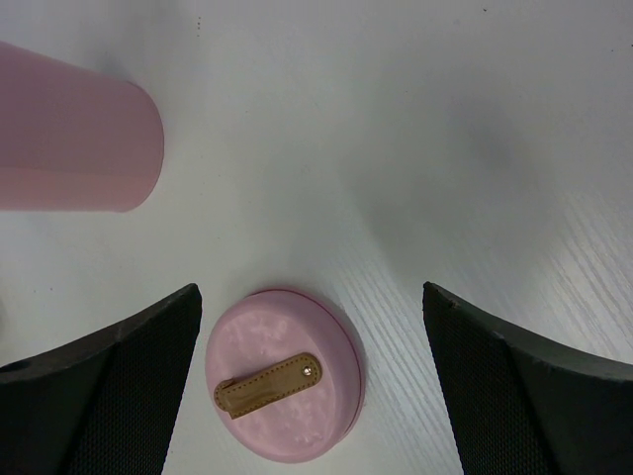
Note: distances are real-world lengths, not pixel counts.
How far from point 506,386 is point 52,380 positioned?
0.295ft

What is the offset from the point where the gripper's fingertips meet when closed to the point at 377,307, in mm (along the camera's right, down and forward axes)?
(38, 19, 75)

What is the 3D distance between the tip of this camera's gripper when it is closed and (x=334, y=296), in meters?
0.088

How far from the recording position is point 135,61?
0.299m

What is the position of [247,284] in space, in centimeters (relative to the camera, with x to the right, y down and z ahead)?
(-4.6, 3.1, 26.4)

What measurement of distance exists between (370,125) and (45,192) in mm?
201

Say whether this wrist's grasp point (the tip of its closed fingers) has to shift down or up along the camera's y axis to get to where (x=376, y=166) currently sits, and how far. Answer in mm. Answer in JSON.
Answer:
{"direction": "up", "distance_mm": 61}

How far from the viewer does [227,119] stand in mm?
263

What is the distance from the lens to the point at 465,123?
0.644ft

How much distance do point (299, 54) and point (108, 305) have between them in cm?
25.9

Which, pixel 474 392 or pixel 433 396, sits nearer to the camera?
pixel 474 392

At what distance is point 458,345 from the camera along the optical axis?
0.113m

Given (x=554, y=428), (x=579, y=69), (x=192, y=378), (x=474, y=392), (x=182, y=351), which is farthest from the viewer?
(x=192, y=378)

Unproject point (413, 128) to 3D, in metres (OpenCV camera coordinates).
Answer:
(0.053, -0.060, 0.208)

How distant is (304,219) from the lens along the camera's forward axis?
24.1 cm

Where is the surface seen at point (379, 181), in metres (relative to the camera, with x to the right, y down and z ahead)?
(0.036, -0.032, 0.218)

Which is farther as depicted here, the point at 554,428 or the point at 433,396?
the point at 433,396

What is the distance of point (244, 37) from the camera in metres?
0.253

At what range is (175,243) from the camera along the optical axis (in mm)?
292

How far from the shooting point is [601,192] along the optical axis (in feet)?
0.566

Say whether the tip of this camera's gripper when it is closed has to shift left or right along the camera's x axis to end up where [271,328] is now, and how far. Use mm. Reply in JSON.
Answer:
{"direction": "left", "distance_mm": 24}

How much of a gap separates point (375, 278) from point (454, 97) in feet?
0.347

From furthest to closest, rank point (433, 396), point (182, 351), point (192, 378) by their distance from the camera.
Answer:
1. point (192, 378)
2. point (433, 396)
3. point (182, 351)

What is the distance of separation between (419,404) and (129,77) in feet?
1.031

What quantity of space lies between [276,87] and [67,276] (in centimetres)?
26.9

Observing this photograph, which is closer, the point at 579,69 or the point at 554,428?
the point at 554,428

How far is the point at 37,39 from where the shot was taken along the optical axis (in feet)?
1.165
